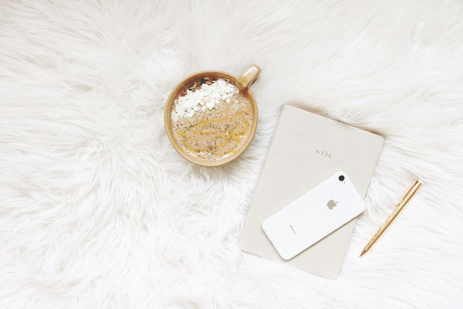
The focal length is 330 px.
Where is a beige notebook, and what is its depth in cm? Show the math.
Position in the image: (300, 173)
Edges: (281, 262), (330, 119)
Size in the image = sqrt((330 - 281)^2 + (262 - 119)^2) = 151 px
True size: about 21.1 cm
Depth = focal length * true size / size in the image = 330 * 21.1 / 151 = 46.1 cm
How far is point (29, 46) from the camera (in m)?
0.451
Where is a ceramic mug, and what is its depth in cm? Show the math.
Position in the image: (242, 88)
Edges: (178, 153), (254, 65)
Size in the image = sqrt((254 - 178)^2 + (153 - 65)^2) = 116 px
True size: about 15.2 cm
Depth = focal length * true size / size in the image = 330 * 15.2 / 116 = 43.2 cm
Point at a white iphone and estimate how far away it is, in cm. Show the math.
Position in the image: (314, 216)
Edges: (272, 243), (354, 188)
Size in the image = sqrt((354 - 272)^2 + (243 - 188)^2) = 99 px
True size: about 13.9 cm
Depth = focal length * true size / size in the image = 330 * 13.9 / 99 = 46.3 cm
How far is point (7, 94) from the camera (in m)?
0.453
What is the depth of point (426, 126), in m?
0.457
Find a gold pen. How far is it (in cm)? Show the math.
Position in the image: (393, 213)
Edges: (361, 255), (420, 180)
Size in the image = sqrt((420 - 361)^2 + (255 - 180)^2) = 95 px
True size: about 13.3 cm
Depth = focal length * true size / size in the image = 330 * 13.3 / 95 = 46.2 cm
